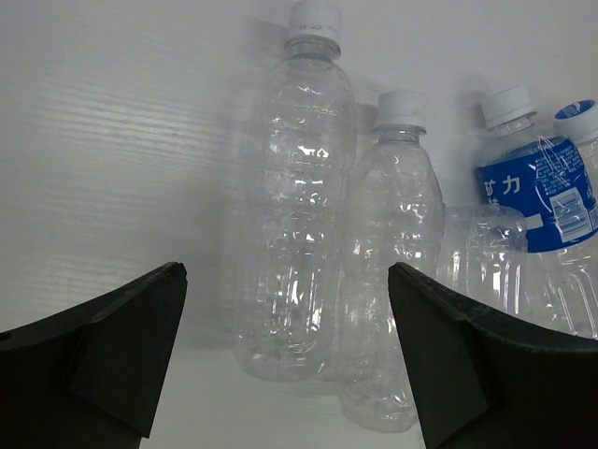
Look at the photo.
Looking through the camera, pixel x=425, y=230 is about 215 millimetres away.
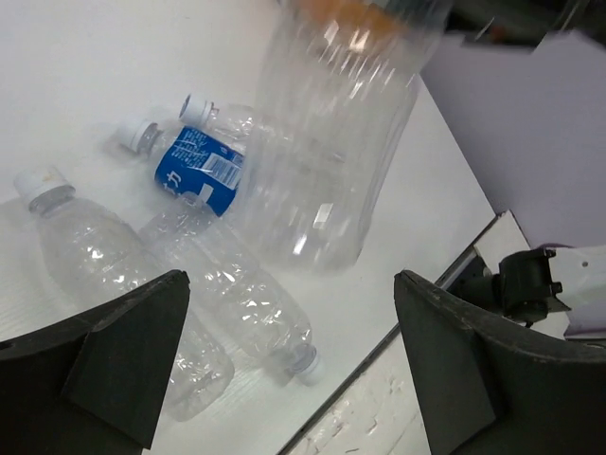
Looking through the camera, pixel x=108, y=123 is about 335 millimetres away.
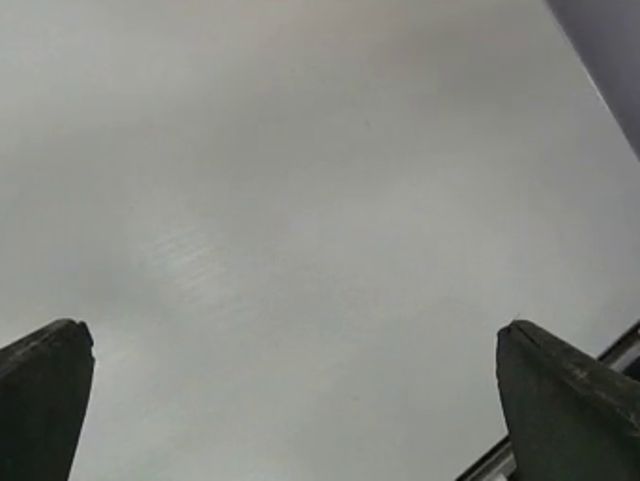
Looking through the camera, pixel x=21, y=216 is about 382 millimetres away.
